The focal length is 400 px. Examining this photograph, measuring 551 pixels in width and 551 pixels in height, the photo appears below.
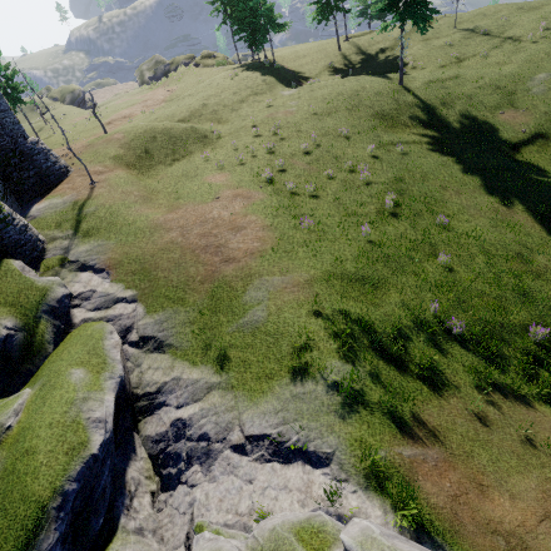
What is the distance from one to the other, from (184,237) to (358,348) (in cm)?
1076

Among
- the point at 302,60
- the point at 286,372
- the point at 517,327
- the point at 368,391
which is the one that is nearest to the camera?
the point at 368,391

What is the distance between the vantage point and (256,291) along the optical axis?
16.5 m

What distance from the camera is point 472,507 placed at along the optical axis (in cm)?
1104

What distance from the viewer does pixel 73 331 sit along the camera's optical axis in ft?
58.4

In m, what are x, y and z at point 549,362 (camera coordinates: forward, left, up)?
(16.48, -9.87, -3.06)

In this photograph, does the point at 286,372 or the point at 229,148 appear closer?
the point at 286,372

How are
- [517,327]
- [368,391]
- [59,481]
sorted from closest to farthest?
[59,481]
[368,391]
[517,327]

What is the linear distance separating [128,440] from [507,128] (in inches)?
1173

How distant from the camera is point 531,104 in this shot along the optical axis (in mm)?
29632

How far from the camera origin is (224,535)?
9328 millimetres

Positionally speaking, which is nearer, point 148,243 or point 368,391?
point 368,391

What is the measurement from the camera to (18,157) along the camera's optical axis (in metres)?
26.2

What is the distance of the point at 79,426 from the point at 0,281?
10.6 meters

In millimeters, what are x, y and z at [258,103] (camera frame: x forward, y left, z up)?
(36018, 1625, 16083)

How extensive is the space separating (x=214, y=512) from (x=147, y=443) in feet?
16.1

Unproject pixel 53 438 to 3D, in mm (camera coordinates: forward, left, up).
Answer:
(11277, 6398, -4662)

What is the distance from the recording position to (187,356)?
15.9m

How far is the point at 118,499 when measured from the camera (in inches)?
487

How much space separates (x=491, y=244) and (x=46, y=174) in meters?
28.6

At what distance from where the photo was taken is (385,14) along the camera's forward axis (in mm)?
57712

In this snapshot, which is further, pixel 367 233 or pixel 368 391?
pixel 367 233

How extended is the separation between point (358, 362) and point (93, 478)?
8.55 metres
